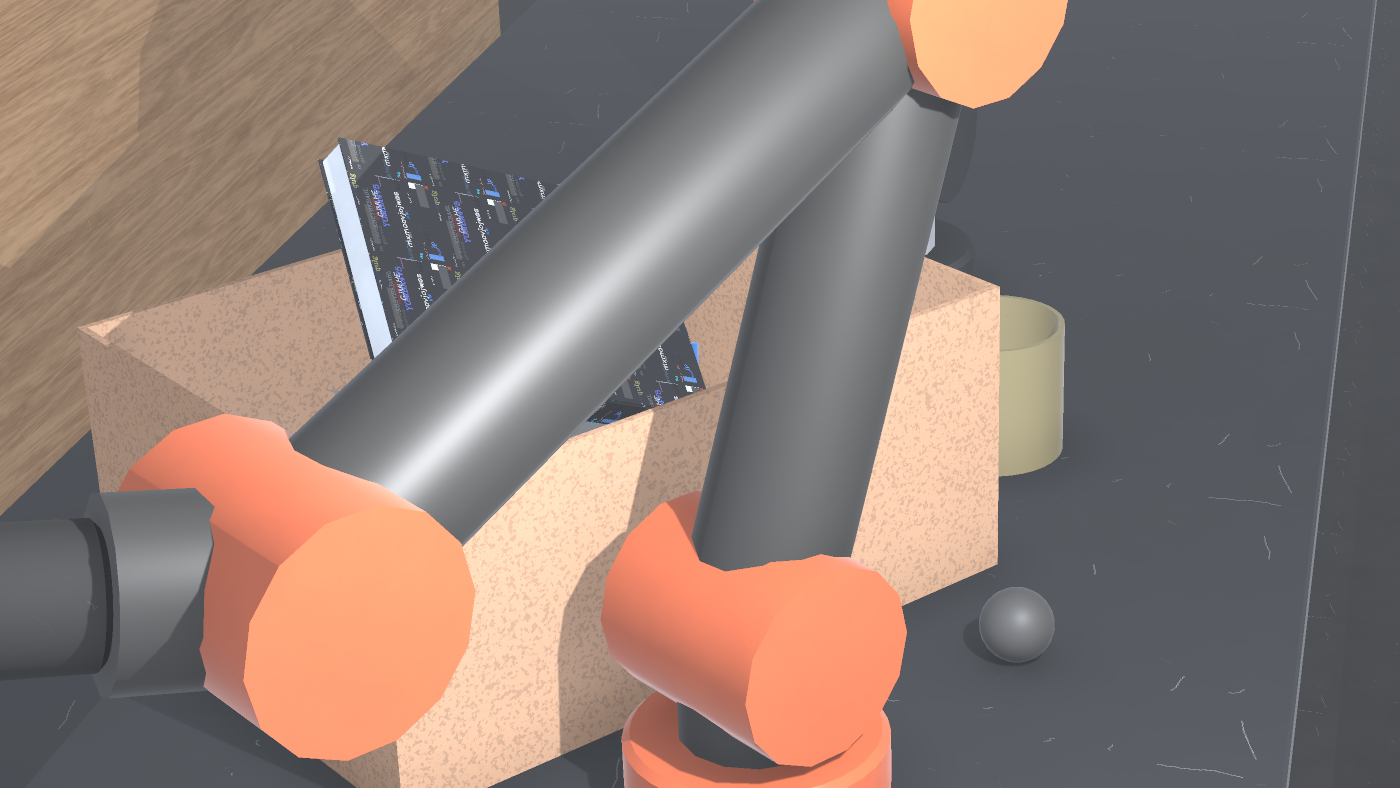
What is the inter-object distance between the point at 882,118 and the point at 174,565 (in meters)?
0.402

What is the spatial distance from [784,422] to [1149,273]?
2.451 feet

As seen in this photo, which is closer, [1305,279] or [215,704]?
[215,704]

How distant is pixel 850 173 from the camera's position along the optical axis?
4.119ft

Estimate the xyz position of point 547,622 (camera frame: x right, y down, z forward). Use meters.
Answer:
(-0.075, 0.113, 1.377)

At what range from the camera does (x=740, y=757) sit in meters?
1.326

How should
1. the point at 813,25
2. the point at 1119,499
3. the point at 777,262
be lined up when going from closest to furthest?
the point at 813,25 < the point at 777,262 < the point at 1119,499

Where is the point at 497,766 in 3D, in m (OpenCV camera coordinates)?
(-0.101, 0.185, 1.386)

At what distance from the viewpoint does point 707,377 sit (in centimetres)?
175.0

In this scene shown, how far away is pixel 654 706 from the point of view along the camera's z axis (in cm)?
138.3

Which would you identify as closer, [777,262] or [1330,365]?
[777,262]

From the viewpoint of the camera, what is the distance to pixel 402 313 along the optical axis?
141.3cm

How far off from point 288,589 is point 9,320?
1.055 m

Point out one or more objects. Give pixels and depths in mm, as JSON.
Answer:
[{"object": "ball", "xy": [1016, 624], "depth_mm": 1456}]

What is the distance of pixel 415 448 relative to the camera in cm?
105.8

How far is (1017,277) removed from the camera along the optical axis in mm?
1969

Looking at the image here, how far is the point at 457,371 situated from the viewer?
3.535ft

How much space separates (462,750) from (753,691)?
6.89 inches
